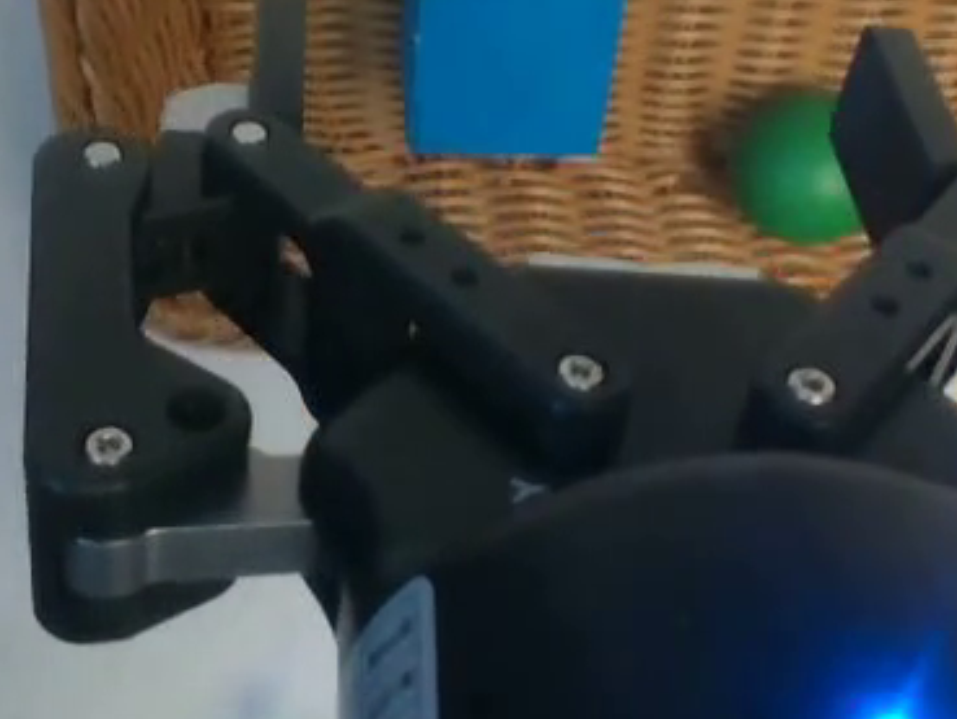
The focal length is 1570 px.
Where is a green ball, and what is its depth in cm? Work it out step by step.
Location: (789, 182)
Opposite edges: (774, 100), (804, 242)
Apparent span = sqrt((804 - 774)^2 + (242 - 100)^2) = 145 px
Actual span: about 4.0 cm
Depth = focal length * actual span / apparent span = 1570 * 4.0 / 145 = 43.3 cm
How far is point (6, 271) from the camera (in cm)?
50.6
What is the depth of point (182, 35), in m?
0.42
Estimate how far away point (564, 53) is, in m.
0.37
